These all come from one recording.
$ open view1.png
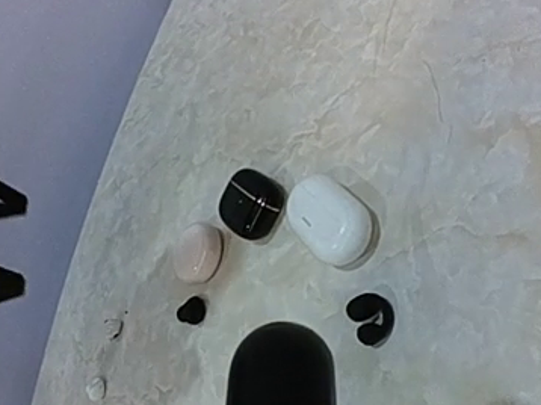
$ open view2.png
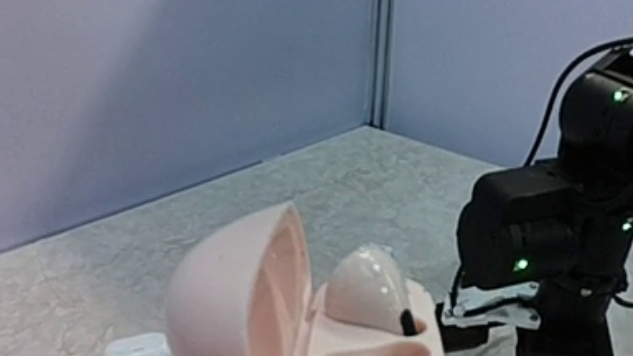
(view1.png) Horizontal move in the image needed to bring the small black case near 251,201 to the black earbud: right.
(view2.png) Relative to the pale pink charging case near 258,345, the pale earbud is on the right in the image.
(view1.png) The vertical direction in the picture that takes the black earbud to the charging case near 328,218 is up.
